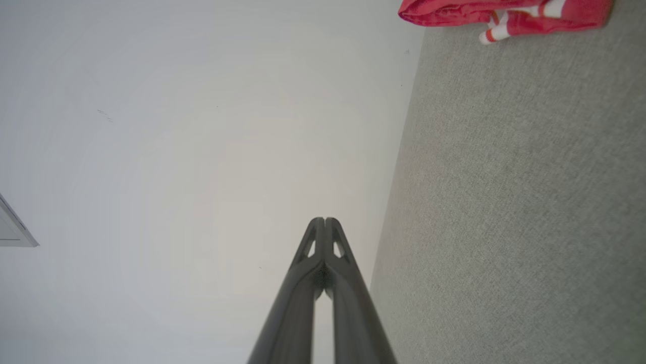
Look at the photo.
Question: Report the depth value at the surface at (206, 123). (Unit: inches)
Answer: 21.1 in

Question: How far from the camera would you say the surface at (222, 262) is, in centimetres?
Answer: 70.3 cm

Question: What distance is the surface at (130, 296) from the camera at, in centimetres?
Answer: 71.0 cm

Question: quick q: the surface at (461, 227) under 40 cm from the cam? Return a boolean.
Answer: true

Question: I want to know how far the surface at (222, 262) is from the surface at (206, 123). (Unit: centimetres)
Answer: 39.3 cm

